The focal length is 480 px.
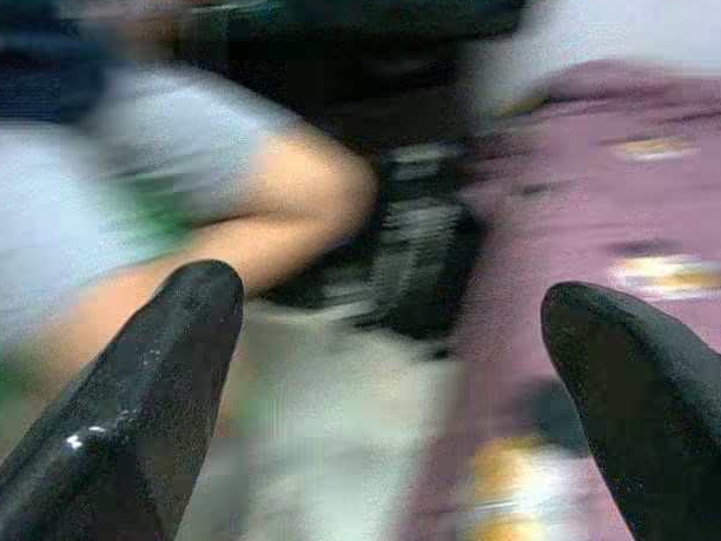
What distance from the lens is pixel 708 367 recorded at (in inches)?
2.56

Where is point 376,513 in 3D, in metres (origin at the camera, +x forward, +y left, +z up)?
(0.794, -0.026, -0.401)

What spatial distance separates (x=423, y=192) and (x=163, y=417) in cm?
96.3

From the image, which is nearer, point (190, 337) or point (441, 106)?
point (190, 337)

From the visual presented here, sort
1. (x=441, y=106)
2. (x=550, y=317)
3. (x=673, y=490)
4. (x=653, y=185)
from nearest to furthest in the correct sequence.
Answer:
(x=673, y=490)
(x=550, y=317)
(x=653, y=185)
(x=441, y=106)

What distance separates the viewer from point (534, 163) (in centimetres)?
102.0

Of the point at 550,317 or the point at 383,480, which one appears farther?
the point at 383,480

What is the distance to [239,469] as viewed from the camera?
863 millimetres

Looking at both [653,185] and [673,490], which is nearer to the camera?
[673,490]

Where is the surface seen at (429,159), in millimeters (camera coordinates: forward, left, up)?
(1027, -147, 237)

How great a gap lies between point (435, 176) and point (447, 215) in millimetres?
117

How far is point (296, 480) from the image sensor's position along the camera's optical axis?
844 mm

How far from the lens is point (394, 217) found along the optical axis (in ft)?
3.424

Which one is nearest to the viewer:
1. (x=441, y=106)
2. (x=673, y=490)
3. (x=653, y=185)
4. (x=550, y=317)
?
(x=673, y=490)

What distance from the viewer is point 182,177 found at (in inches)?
25.07

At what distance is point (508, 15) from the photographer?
0.835 m

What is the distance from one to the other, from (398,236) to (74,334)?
743 mm

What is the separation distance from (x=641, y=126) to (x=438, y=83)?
42.7 cm

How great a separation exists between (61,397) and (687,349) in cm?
8.6

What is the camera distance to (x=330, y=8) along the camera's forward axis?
889 mm

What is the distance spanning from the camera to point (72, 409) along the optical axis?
59mm

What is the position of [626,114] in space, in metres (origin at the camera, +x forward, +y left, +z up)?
(1.032, -0.577, 0.338)
